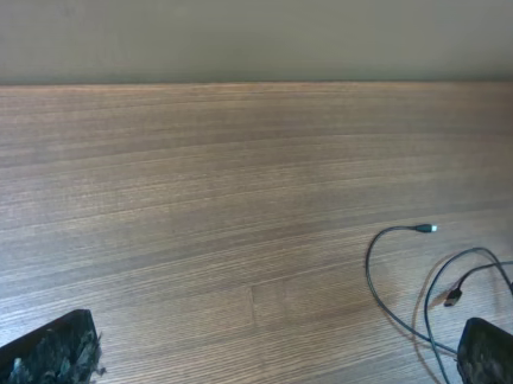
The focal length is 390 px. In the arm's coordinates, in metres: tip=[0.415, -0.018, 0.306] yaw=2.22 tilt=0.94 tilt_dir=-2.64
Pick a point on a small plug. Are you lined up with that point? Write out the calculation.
Small plug: pixel (453, 298)
Going straight down, the gripper lands at: (212, 377)
Gap right in the picture ≈ 0.283 m
Gap up in the picture ≈ 0.093 m
Picture right, in the arm's axes = (cos(yaw), sin(yaw)) = (cos(2.22), sin(2.22)) = (-0.605, 0.797)
Picture up, in the arm's axes = (-sin(yaw), cos(yaw)) = (-0.797, -0.605)
Move = gap right * picture right + gap up * picture up = 0.283 * (-0.605, 0.797) + 0.093 * (-0.797, -0.605) = (-0.245, 0.169) m
Target = tip + move = (0.415, -0.018) + (-0.245, 0.169) = (0.170, 0.151) m
Distance to move = sqrt((-0.245)^2 + 0.169^2) = 0.298 m
Lined up (within 0.02 m)? 0.298 >= 0.02, so no
